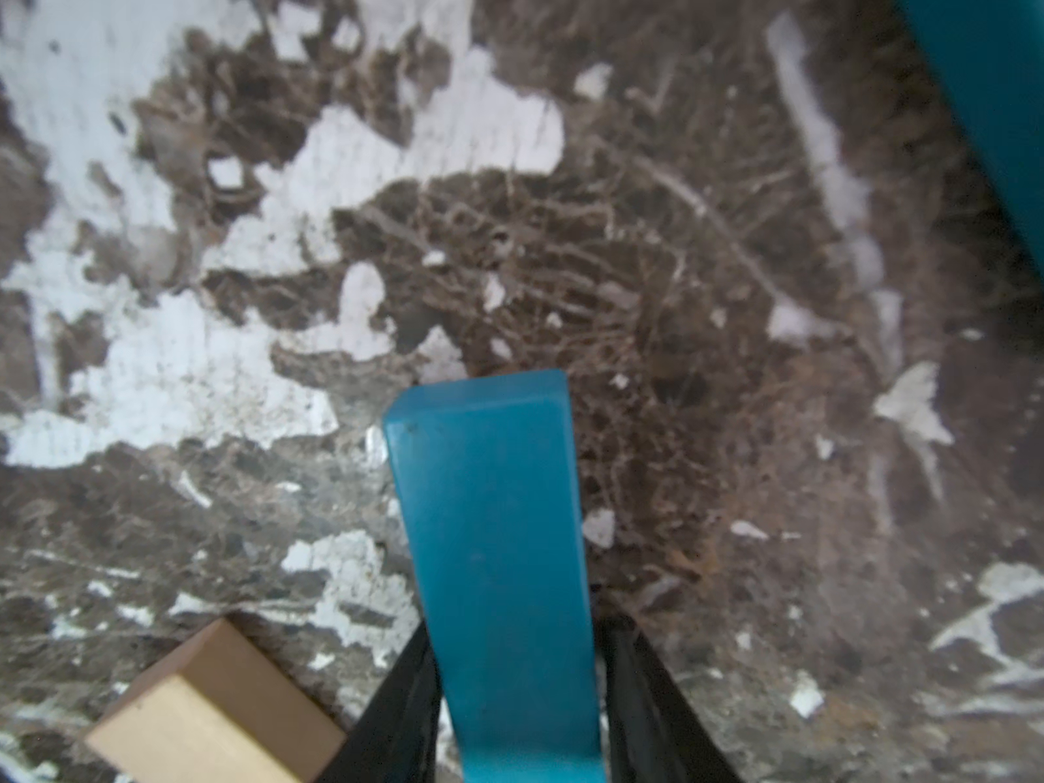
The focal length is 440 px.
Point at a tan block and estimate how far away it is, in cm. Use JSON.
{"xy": [212, 719], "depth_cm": 8.7}
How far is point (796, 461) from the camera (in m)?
0.08
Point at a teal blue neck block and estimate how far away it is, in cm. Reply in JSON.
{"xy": [482, 447], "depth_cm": 6.9}
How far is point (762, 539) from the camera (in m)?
0.09
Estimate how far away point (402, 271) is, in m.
0.07
